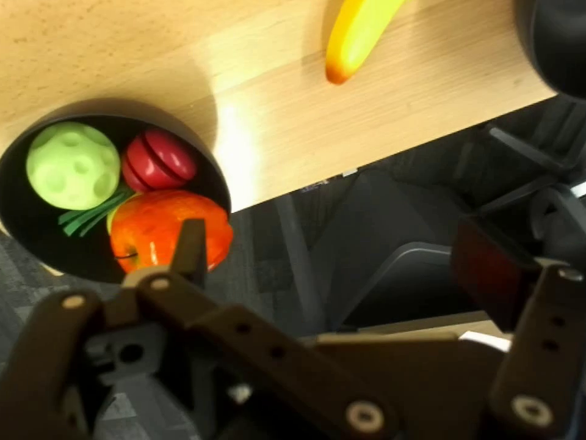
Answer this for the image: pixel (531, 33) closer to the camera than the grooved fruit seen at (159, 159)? yes
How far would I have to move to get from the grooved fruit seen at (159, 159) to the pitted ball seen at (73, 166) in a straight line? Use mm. approx. 61 millimetres
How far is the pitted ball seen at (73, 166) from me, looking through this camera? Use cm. approx. 31.7 centimetres
